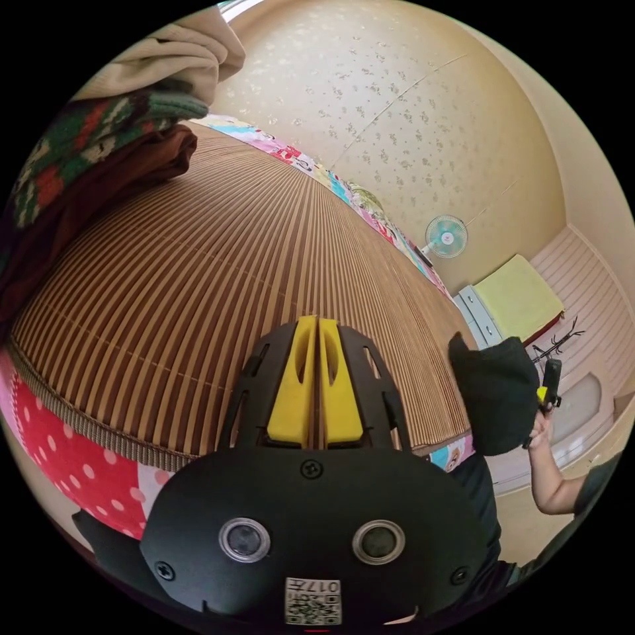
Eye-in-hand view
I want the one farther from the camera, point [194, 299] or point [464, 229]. point [464, 229]
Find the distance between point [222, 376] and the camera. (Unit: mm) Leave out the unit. 117
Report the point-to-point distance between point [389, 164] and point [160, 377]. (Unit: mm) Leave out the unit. 1990
